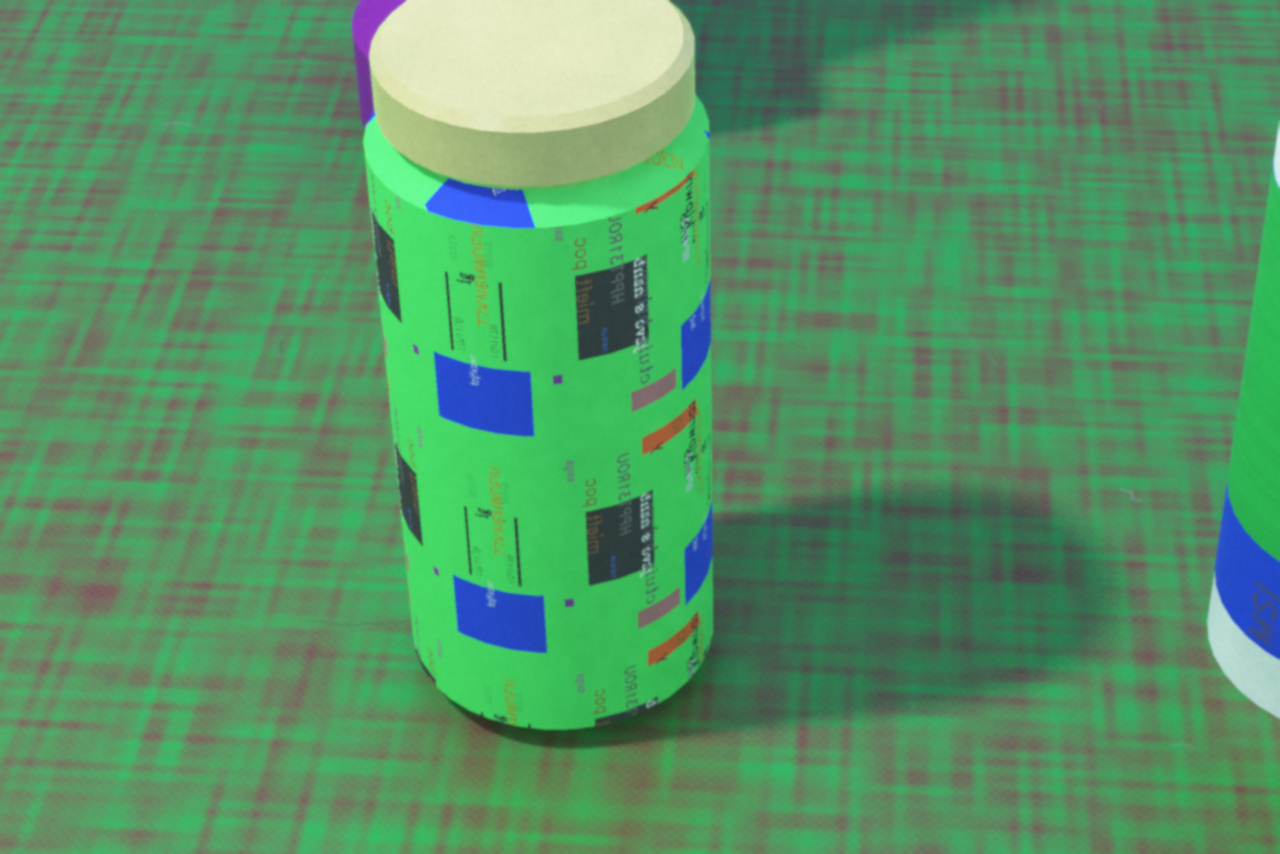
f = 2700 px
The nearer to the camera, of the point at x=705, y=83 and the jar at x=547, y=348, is the jar at x=547, y=348.
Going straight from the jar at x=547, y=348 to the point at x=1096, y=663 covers 15.2 cm.
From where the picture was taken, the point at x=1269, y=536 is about 53.4 cm away.
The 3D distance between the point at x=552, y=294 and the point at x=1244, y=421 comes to 14.7 cm.
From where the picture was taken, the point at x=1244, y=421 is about 53.5 cm away.
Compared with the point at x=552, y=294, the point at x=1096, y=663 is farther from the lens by 8.7 cm.
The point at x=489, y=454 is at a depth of 50.7 cm.
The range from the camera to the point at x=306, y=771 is 55.0 cm.
